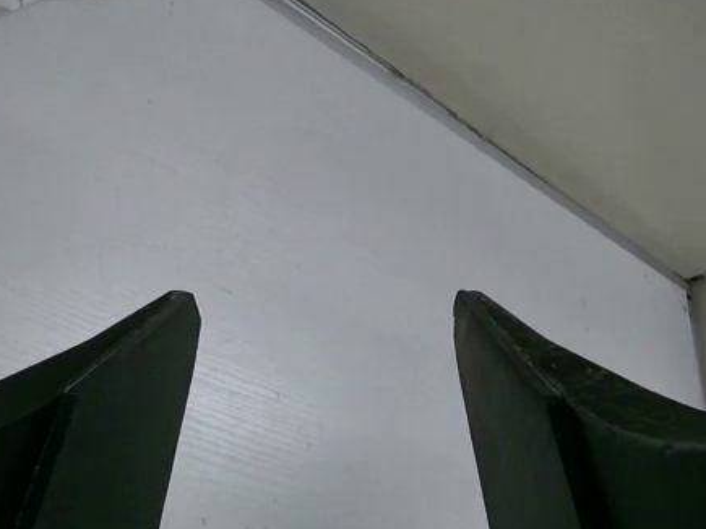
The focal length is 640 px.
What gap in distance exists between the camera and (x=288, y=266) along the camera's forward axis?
1.573ft

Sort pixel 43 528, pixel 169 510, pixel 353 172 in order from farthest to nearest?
pixel 353 172, pixel 169 510, pixel 43 528

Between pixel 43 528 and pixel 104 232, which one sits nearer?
pixel 43 528

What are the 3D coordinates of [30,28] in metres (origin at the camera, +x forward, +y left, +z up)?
(0.408, 0.214, 0.156)

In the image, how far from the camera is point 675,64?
0.62 meters

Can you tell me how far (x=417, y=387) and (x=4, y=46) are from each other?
0.39 m

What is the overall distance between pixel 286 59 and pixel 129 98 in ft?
0.53

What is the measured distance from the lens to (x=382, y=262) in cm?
54.5

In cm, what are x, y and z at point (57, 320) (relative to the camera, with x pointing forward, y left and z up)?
(36.5, 17.1, -3.2)

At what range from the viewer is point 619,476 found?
0.06 m

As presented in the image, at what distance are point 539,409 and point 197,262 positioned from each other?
14.62 inches

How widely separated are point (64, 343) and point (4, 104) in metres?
0.15

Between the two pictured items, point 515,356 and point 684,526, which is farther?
point 515,356

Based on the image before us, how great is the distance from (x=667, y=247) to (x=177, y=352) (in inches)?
36.10

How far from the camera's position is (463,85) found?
675 millimetres

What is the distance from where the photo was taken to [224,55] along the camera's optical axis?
506mm

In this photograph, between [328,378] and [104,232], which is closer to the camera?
[104,232]

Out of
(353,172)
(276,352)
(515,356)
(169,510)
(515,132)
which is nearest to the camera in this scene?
(515,356)

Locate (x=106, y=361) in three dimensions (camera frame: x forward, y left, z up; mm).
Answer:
(99, 38, -15)

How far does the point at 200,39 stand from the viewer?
0.49 meters

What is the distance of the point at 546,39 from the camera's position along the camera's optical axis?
0.61 meters

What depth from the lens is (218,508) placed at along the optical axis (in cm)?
39.3
